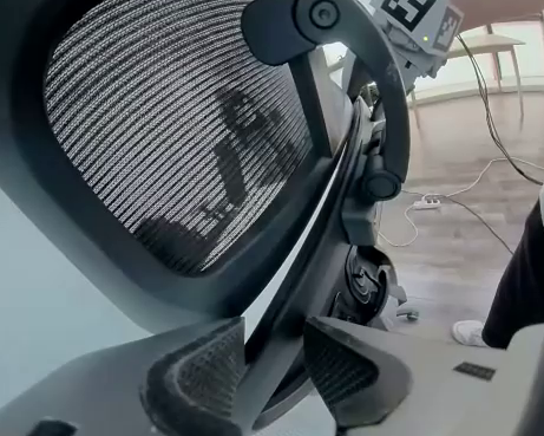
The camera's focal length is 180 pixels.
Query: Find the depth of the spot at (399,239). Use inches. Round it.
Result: 40
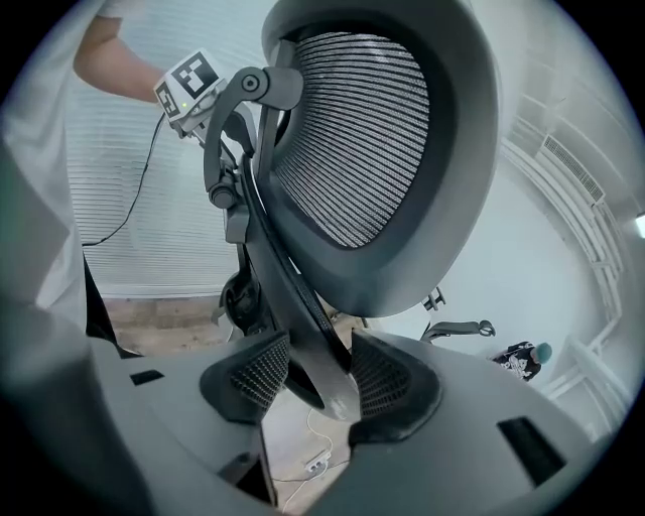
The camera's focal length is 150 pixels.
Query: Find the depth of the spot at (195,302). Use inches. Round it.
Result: 33
